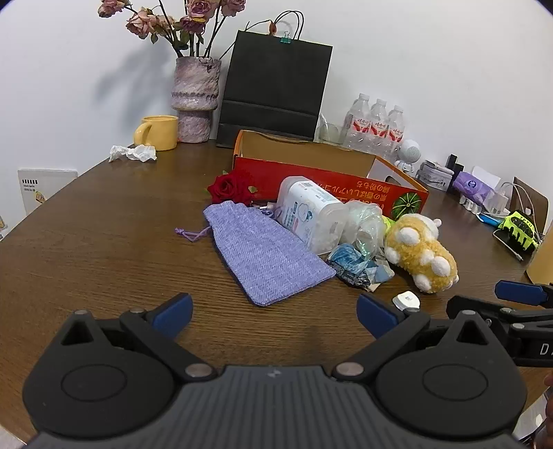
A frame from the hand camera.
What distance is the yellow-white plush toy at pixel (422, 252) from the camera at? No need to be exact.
Maybe 26 centimeters.
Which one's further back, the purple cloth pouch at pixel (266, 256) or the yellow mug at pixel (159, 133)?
The yellow mug.
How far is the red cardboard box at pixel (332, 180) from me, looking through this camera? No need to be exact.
The red cardboard box at pixel (332, 180) sits about 36 centimeters away.
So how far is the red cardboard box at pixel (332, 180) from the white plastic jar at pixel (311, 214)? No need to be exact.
It comes to 11 centimeters.
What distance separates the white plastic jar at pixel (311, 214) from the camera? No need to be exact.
The depth is 28 centimeters.
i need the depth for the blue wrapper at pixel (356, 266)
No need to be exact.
The camera is 26 centimeters from the blue wrapper at pixel (356, 266).
